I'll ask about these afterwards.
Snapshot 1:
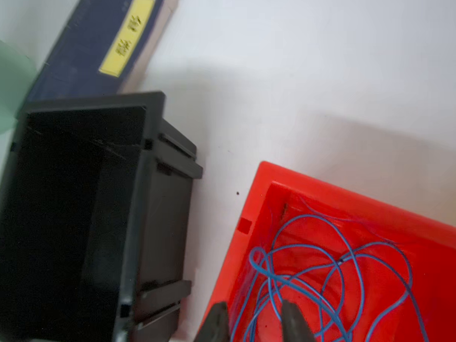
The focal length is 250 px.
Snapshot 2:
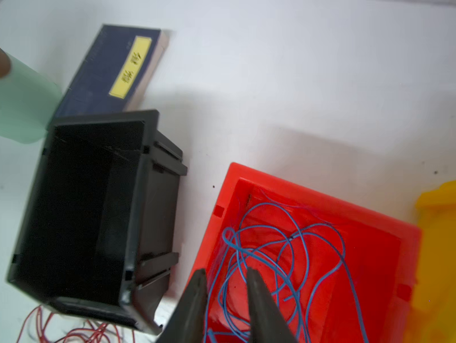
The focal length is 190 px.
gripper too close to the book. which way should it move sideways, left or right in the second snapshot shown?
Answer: right
